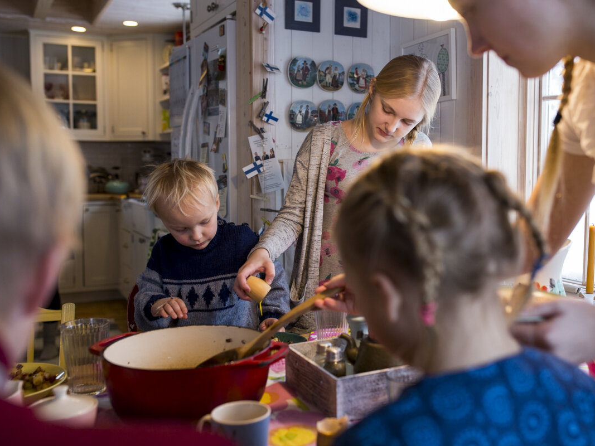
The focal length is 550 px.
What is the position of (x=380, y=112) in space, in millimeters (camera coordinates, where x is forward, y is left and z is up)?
(1874, -283, 380)

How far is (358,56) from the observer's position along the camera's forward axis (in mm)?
2907

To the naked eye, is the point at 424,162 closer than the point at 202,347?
Yes

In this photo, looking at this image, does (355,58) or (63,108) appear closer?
(355,58)

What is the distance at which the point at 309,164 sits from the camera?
1.98 m

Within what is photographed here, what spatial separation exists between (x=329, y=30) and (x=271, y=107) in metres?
0.51

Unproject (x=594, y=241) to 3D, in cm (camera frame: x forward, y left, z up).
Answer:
(137, -75, -5)

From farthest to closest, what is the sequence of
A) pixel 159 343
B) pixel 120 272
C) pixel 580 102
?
1. pixel 120 272
2. pixel 159 343
3. pixel 580 102

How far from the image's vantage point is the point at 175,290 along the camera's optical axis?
1770 mm

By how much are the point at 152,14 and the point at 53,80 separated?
1374 millimetres

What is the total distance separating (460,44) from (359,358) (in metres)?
1.75

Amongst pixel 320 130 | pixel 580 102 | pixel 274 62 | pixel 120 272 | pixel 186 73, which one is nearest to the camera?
pixel 580 102

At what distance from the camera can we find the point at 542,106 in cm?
220

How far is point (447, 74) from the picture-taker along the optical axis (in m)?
2.35

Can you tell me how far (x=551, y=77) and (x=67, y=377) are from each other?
203 cm

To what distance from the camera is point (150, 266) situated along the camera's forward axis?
71.5 inches

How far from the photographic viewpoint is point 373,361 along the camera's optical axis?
0.99 m

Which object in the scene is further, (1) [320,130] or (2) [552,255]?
(1) [320,130]

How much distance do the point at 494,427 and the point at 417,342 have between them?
0.13 meters

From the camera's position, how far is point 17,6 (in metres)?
4.58

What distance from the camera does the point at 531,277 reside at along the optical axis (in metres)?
0.69

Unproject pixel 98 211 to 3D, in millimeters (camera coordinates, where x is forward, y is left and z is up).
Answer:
(5146, 1847, 112)

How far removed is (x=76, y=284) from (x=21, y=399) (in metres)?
4.61
